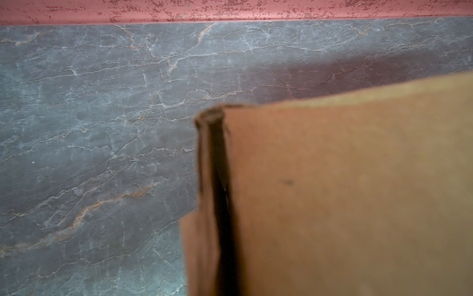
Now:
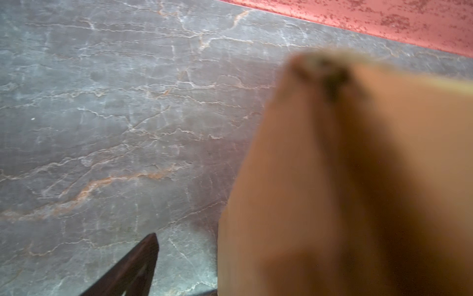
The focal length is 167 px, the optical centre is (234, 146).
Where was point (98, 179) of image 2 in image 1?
[89, 205]
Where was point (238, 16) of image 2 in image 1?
[201, 33]
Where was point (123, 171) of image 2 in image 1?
[109, 194]
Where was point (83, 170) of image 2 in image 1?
[76, 199]
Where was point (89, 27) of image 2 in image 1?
[72, 74]
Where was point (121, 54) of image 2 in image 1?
[100, 91]
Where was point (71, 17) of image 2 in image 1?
[57, 69]
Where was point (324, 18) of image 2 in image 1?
[288, 13]
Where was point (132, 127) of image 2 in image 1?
[114, 154]
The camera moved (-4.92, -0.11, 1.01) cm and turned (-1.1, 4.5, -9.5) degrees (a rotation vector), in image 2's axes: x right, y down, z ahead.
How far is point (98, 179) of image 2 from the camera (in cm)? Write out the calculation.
In image 1: (89, 205)
Lens distortion: small
With the camera's turn undone = (89, 205) rotated by (1.1, -4.5, 9.5) degrees = (57, 178)
Disparity in x = 57 - 98 = -41 px
Pixels from centre = 57 - 234 = -177 px
Depth = (focal length × move right - pixels from centre × move ahead) / disparity = (167 × (-4.92) - (-177) × 1.01) / (-41) = (-821.64 - (-178.77)) / (-41) = -642.87 / (-41) = 15.7 cm
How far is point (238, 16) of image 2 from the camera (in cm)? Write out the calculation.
In image 1: (201, 33)
Lens distortion: small, but non-square pixels can throw off triangulation
Depth by eye ≈ 24.6 cm
